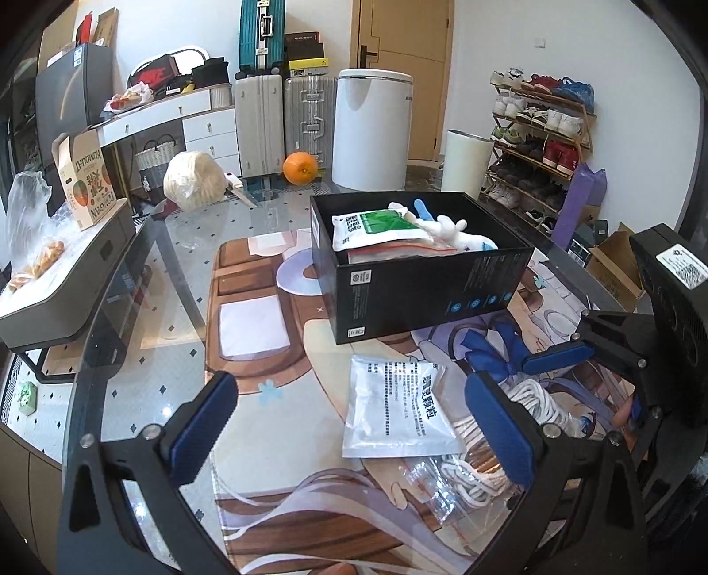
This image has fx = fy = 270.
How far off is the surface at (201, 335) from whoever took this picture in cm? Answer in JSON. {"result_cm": 20.6}
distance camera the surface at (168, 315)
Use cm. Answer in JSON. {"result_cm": 22.1}
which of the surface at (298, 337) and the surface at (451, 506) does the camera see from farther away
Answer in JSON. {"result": "surface at (298, 337)"}
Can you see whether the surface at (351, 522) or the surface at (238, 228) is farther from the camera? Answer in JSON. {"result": "surface at (238, 228)"}
